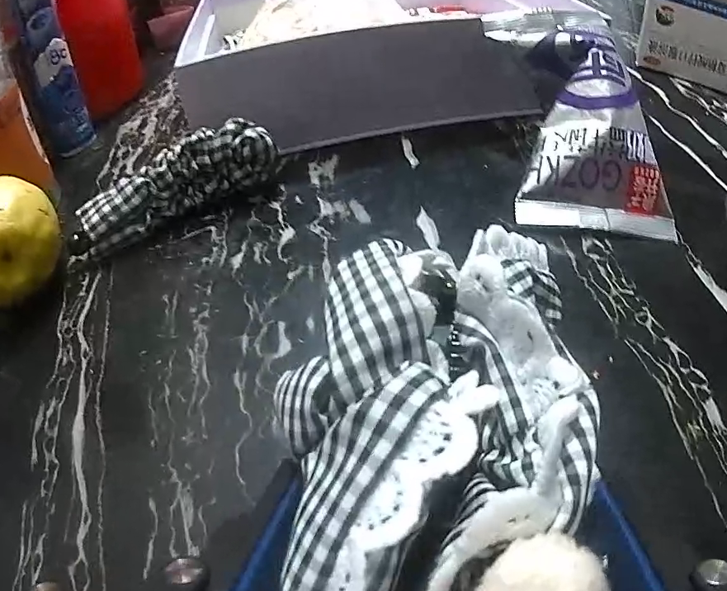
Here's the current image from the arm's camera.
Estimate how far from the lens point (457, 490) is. About 8.2cm.
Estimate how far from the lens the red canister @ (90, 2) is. About 26.4cm.
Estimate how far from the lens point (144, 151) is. About 27.0cm.
